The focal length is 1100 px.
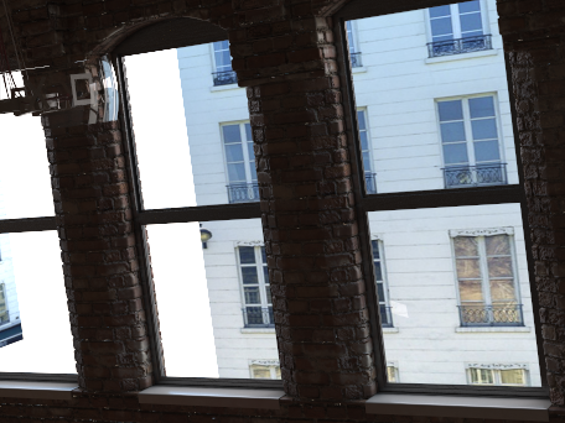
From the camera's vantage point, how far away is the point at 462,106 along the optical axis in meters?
5.48

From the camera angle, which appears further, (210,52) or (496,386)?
(210,52)

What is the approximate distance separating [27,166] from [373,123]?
2413 mm

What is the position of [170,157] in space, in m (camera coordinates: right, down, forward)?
(-0.66, -0.32, 6.38)

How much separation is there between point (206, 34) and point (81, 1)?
78 cm

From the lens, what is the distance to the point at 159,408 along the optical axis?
6450 millimetres

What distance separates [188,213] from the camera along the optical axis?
6332 millimetres

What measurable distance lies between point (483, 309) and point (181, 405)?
1.88 meters

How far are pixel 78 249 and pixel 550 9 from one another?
3.13 metres

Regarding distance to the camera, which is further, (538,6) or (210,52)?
(210,52)

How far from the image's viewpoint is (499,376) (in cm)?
559

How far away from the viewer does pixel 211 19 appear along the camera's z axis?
230 inches

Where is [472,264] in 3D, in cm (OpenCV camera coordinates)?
(95, 26, 557)

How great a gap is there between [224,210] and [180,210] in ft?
1.00

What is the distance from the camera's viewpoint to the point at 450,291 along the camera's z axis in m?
5.65

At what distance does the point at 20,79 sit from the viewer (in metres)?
3.51

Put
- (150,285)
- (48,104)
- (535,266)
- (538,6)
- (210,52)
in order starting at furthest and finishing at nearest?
(150,285) > (210,52) > (535,266) > (538,6) > (48,104)

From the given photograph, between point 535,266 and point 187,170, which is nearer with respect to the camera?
point 535,266

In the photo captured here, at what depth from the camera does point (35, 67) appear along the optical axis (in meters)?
3.53

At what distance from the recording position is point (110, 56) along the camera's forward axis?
642cm

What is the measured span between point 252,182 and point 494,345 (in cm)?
159

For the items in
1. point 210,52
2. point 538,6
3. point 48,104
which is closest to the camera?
point 48,104

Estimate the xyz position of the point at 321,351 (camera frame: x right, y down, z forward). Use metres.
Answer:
(0.20, 0.74, 5.86)
